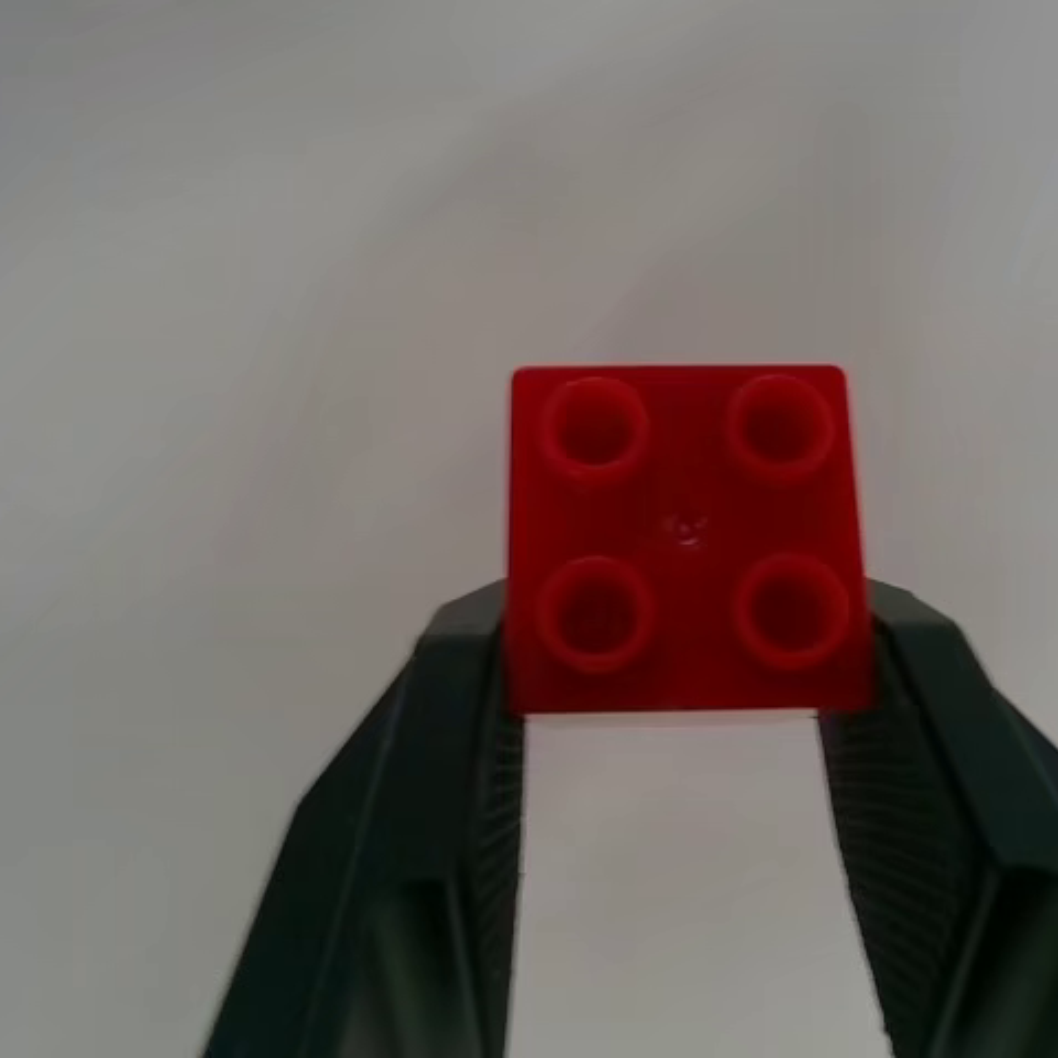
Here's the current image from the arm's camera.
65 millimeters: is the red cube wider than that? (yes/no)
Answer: no
